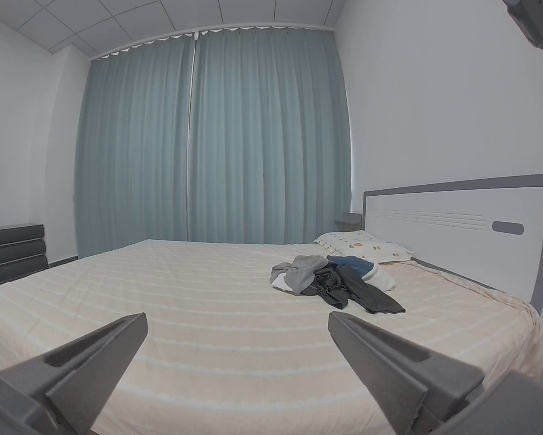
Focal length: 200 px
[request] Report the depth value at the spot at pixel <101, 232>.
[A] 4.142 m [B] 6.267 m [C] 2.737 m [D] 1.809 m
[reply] [D] 1.809 m
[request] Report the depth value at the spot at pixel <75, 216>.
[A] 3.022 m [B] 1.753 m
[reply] [B] 1.753 m
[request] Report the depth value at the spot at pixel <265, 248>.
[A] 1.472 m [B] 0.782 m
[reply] [A] 1.472 m
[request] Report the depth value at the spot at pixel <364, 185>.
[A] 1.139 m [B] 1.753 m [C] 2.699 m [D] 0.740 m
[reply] [B] 1.753 m
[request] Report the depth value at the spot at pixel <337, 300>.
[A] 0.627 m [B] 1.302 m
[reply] [A] 0.627 m
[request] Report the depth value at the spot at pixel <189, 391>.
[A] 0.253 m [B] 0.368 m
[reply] [A] 0.253 m
